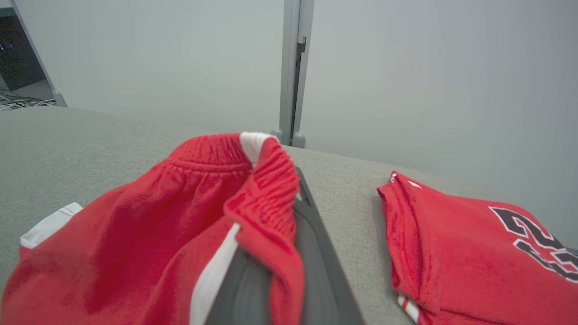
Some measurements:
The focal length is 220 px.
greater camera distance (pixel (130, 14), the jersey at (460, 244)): pixel (130, 14)
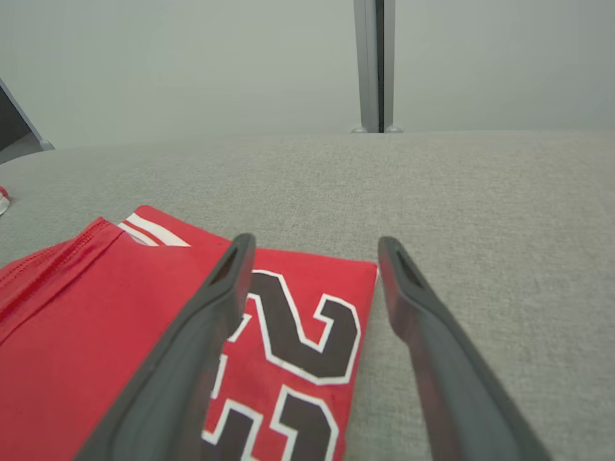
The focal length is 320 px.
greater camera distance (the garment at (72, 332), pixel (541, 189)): pixel (541, 189)
